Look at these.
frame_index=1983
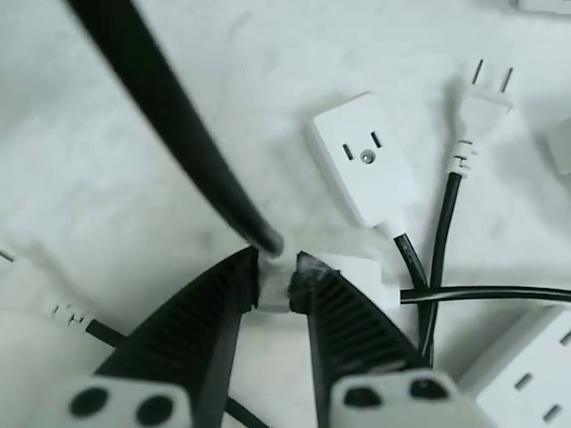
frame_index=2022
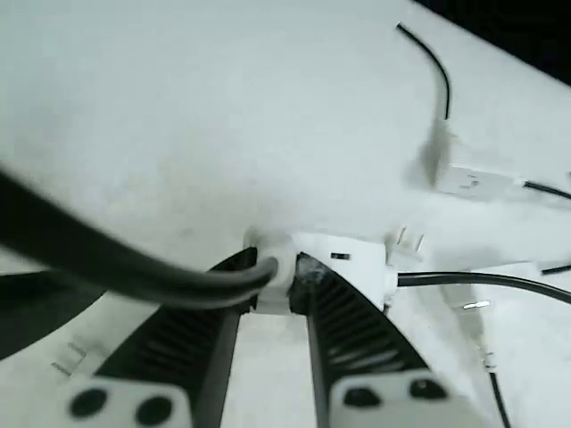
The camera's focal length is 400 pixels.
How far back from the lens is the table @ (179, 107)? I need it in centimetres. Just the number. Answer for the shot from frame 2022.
35

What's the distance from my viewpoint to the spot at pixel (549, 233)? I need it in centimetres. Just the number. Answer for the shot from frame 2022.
29

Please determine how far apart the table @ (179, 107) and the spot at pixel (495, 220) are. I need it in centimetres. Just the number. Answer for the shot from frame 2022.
27

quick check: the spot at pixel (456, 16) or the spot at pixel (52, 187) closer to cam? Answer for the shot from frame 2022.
spot at pixel (52, 187)

